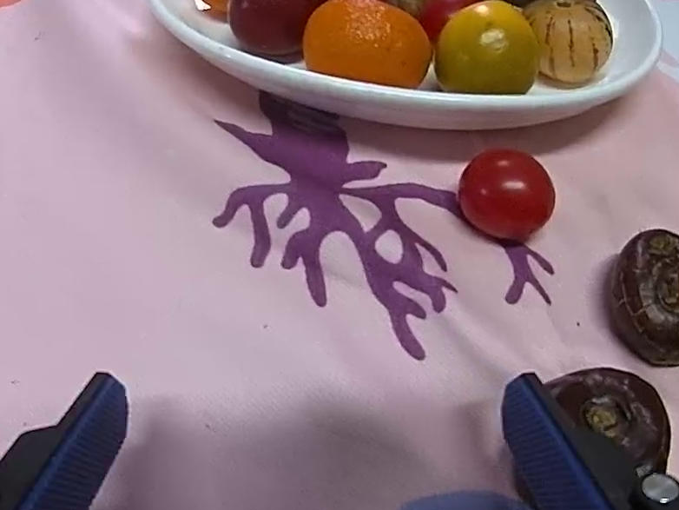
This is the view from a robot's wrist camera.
Q: Width of the red tomato near (503, 188) please.
A: 3.0 centimeters
Q: Let me know the depth of the red tomato near (503, 188).
A: 15.3 centimeters
